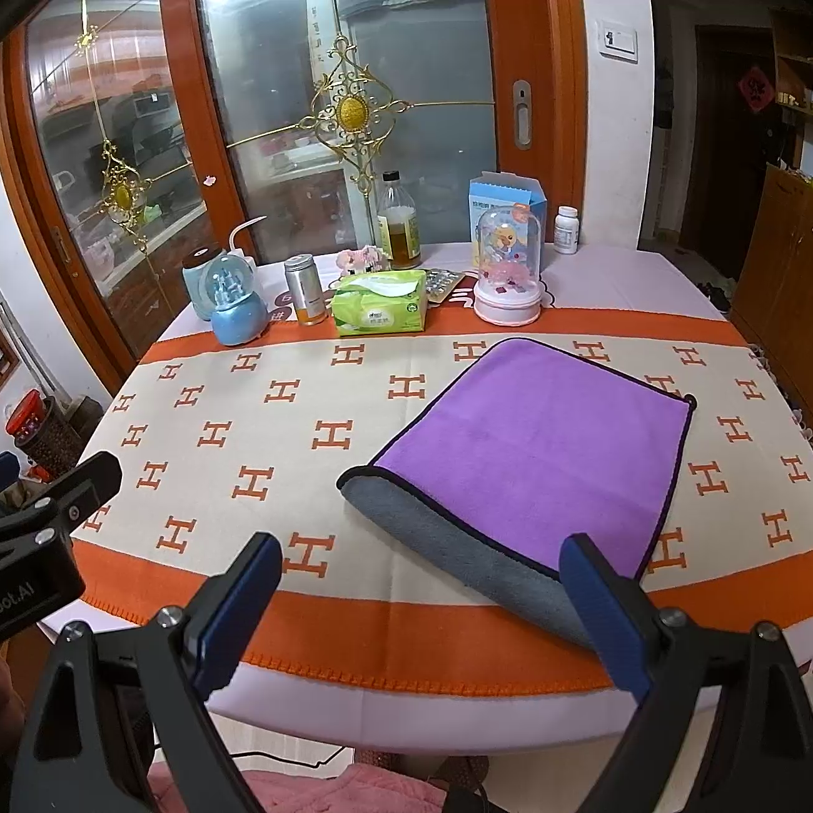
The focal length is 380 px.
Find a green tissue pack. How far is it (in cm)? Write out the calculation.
Pixel: (382, 300)
Edge pixels: (330, 305), (427, 300)
Size in the image = √((427 − 330)² + (305 − 300)²) = 97 px
Real size ≈ 14.1 cm
Distance = focal length × real size / size in the image = 380 × 14.1 / 97 = 55.2 cm
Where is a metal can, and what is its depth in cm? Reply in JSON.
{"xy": [299, 269], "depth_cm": 53.8}
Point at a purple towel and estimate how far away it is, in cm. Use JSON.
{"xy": [542, 444], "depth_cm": 39.7}
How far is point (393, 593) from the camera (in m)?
0.312
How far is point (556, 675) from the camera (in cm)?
24.9
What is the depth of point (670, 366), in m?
0.468
